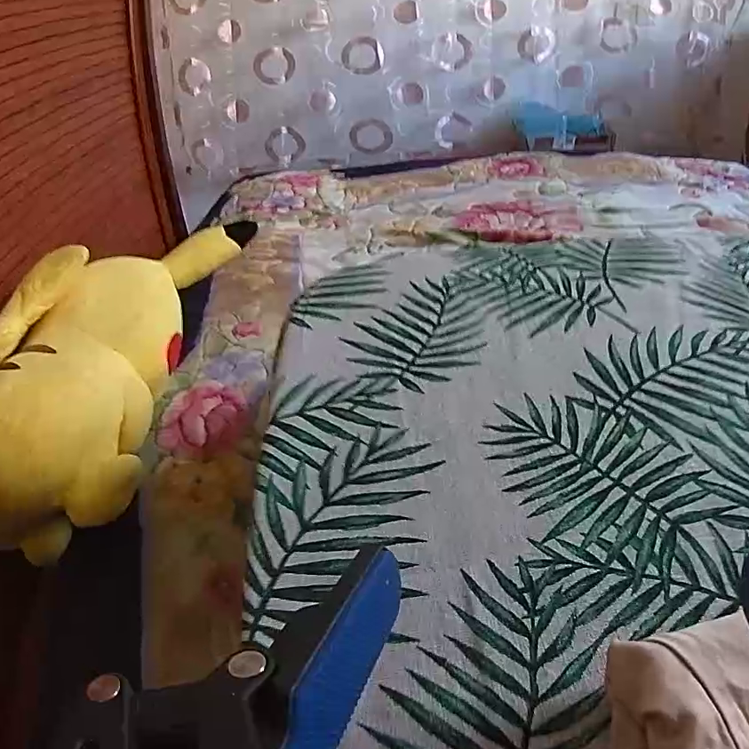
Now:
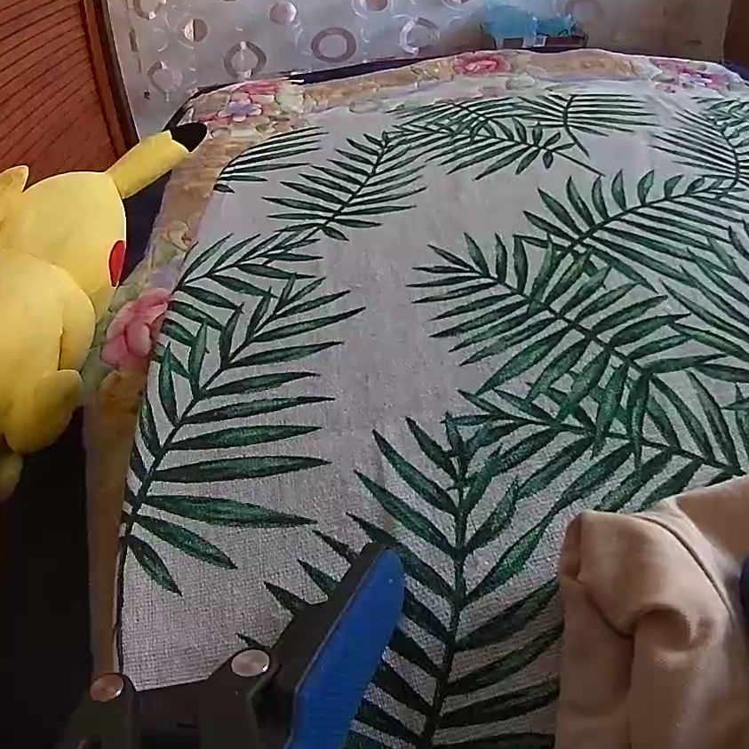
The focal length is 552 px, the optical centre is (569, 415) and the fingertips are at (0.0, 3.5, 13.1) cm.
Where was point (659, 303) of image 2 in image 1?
[686, 461]
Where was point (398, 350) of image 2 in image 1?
[476, 501]
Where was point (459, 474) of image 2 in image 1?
[531, 606]
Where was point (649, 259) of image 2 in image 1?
[678, 420]
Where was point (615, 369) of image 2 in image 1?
[650, 521]
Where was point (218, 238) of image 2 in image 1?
[304, 376]
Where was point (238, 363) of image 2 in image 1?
[338, 502]
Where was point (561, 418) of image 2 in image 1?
[609, 562]
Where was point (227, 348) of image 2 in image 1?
[326, 487]
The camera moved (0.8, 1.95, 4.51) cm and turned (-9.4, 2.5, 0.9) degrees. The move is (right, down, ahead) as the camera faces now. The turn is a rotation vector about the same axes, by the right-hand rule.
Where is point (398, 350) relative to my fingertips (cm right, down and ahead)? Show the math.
In image 1: (476, 501)
Lens distortion: too large to triangulate
Depth ~ 16.1 cm
Right of the camera ~ -5.2 cm
Down from the camera ~ -2.0 cm
Offset = (right, down, depth) - fingertips = (-5.2, -2.0, 16.1) - (0.0, 3.5, 13.1) = (-5.2, -5.5, 3.0) cm
Is that point where the fingertips would close? no
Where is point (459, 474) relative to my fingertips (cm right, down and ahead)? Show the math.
In image 1: (531, 606)
Lens distortion: small
With the camera's turn undone = (531, 606) rotated by (9.4, -2.5, -0.9) degrees = (511, 510)
Parallax in x = 511 - 459 = 52 px
Pixels from centre = 511 - 569 = -58 px
Depth = (focal length * move right - pixels from centre * move ahead) / parallax = (552 * 0.8 - (-58) * 4.51) / 52 = (441.6 - (-261.58)) / 52 = 703.18 / 52 = 13.5 cm
Right of the camera = (x - centre x) * depth / focal length = (459 - 569) * 13.5 / 552 = -2.7 cm
Down from the camera = (y - centre y) * depth / focal length = (474 - 415) * 13.5 / 552 = 1.4 cm
Offset = (right, down, depth) - fingertips = (-2.7, 1.4, 13.5) - (0.0, 3.5, 13.1) = (-2.7, -2.1, 0.4) cm
Is that point where the fingertips would close? maybe
